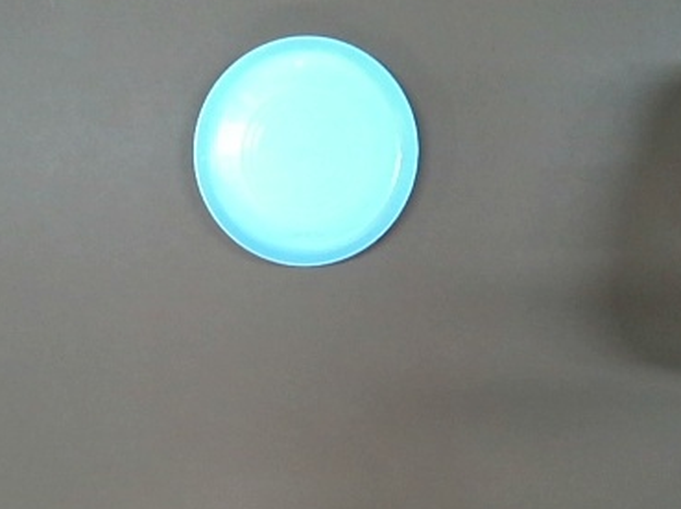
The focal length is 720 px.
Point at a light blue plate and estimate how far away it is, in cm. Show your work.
Pixel: (307, 139)
Edges: (306, 37), (306, 264)
Size in pixels = 264 - 37 = 227 px
True size ≈ 18.4 cm
Depth = focal length * true size / size in pixels = 720 * 18.4 / 227 = 58.4 cm
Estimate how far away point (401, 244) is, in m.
0.618
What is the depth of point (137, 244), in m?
0.630
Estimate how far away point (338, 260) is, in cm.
60.7
